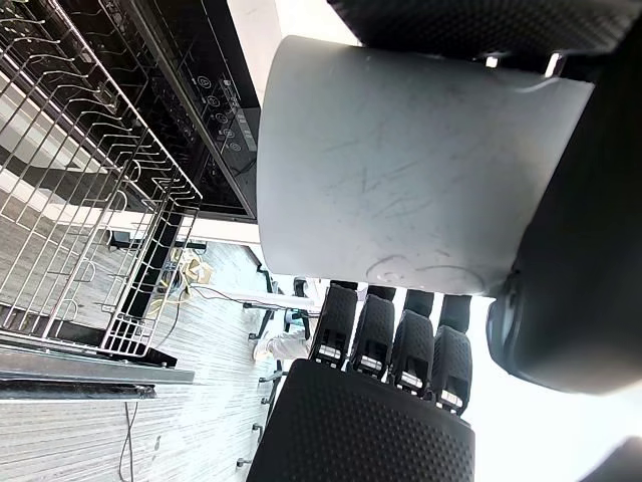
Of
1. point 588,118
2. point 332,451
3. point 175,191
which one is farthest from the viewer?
point 175,191

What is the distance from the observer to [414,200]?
2.33 inches

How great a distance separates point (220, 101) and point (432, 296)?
356mm

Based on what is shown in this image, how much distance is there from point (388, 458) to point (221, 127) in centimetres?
41.8

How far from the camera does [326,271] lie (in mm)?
73

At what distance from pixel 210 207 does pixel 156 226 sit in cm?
11.0

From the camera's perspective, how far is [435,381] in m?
0.129

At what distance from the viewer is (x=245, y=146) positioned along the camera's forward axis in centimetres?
42.5

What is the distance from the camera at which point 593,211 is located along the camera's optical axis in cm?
3.8

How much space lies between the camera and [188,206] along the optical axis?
2.094 ft

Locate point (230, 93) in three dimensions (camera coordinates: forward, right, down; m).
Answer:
(0.353, -0.124, -0.189)

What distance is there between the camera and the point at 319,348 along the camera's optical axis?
0.120 metres

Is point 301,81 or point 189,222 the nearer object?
point 301,81

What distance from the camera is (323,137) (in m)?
0.057

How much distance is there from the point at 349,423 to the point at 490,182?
9.5cm

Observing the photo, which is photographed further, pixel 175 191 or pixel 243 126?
pixel 175 191

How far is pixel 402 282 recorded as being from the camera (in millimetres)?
71

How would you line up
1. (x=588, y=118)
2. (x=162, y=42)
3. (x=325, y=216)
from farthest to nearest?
(x=162, y=42), (x=325, y=216), (x=588, y=118)

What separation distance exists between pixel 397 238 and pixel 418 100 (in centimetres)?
2.6

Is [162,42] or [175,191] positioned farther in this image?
[175,191]

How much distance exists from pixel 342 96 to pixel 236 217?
24.90 inches

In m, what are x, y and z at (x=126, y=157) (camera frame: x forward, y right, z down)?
(0.506, -0.352, -0.165)

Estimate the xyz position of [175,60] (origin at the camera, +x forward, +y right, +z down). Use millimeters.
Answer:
(316, -170, -205)
